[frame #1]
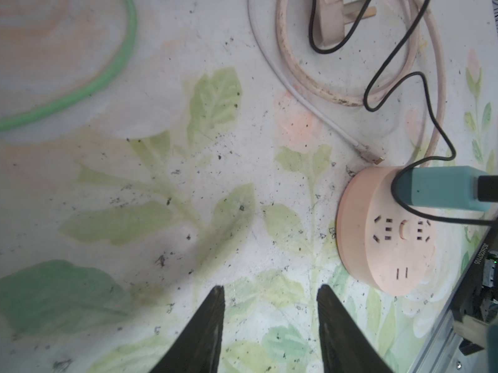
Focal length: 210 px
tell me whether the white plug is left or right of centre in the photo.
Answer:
Right.
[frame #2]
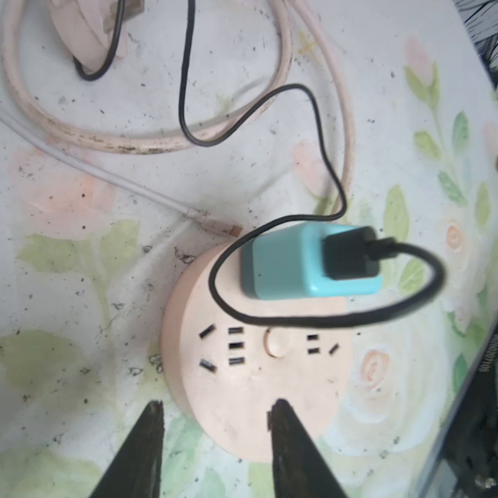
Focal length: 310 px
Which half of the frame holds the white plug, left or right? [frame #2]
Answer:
Left.
